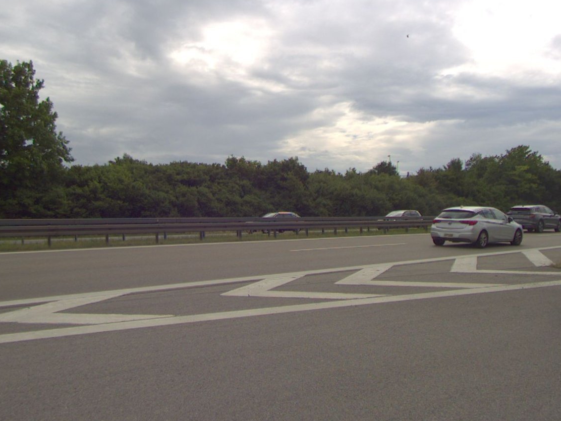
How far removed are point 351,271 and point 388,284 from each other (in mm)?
1318

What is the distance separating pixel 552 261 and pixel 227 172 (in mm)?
43240

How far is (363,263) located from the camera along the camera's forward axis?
1176cm

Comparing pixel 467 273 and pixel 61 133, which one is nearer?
pixel 467 273

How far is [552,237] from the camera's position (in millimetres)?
6710

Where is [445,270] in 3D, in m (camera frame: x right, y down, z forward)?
(3.44, 1.21, 10.86)

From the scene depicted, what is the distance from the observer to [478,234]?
18.1m

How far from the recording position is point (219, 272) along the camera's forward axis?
9541 mm

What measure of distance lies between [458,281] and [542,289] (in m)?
2.83

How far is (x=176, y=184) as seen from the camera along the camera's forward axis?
40725 mm

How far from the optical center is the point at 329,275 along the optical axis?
9737mm

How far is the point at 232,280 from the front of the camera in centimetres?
875

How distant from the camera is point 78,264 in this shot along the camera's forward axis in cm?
1014

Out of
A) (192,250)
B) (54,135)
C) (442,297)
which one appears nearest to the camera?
(442,297)

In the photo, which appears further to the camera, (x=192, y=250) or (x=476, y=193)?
(x=476, y=193)

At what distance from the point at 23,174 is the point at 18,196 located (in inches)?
59.5

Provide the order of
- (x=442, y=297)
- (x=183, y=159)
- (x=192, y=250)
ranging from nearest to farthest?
(x=442, y=297), (x=192, y=250), (x=183, y=159)

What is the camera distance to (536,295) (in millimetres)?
7058

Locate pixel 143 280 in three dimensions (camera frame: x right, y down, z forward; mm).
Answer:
(-2431, 1201, 8485)

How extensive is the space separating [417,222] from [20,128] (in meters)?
27.2

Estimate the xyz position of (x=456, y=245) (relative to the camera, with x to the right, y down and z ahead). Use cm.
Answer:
(580, 110, 1717)

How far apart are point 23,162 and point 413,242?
30354mm

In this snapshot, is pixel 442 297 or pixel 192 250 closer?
pixel 442 297
